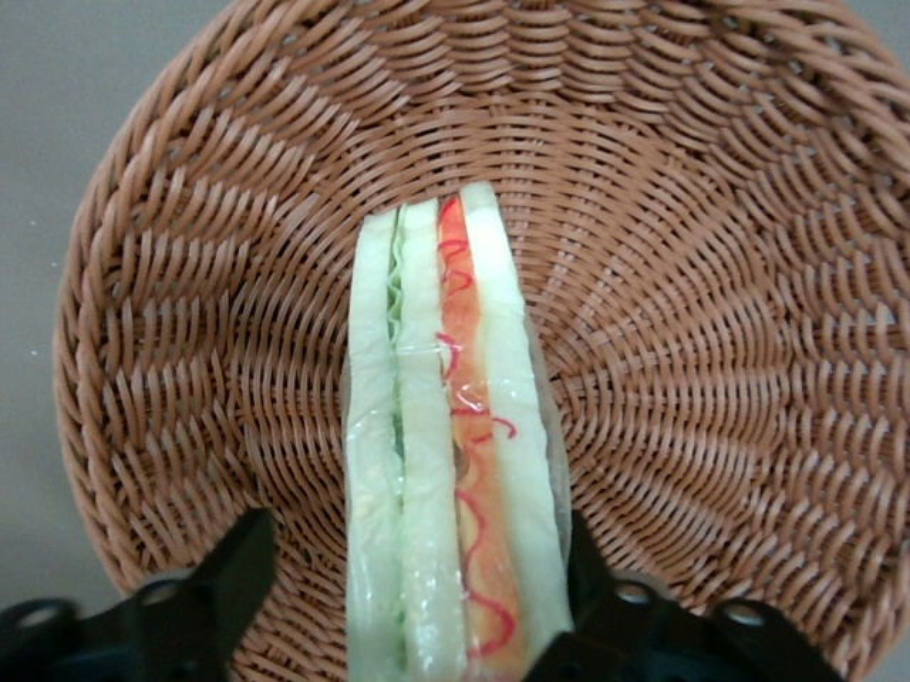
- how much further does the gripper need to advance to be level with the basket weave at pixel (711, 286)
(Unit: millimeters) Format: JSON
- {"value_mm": 48}
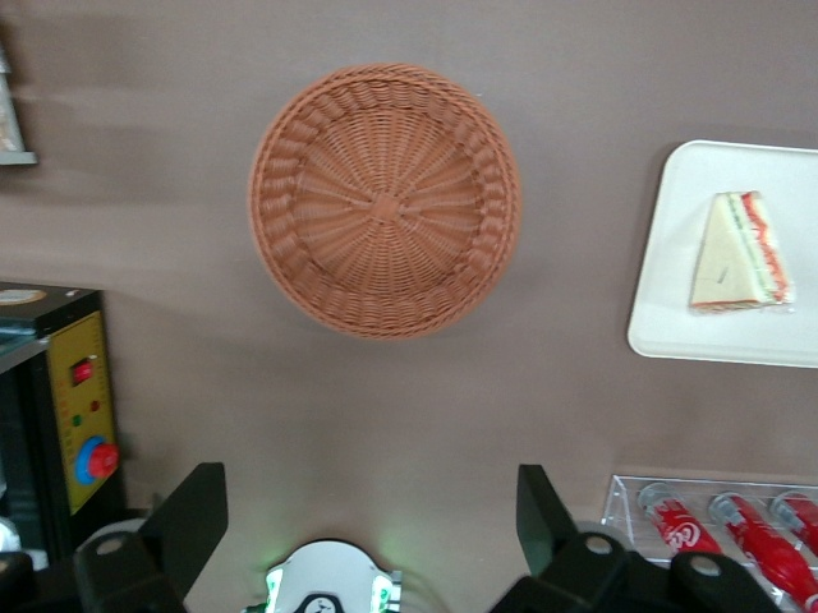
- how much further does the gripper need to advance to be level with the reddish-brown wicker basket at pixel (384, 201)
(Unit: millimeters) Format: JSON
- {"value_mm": 432}
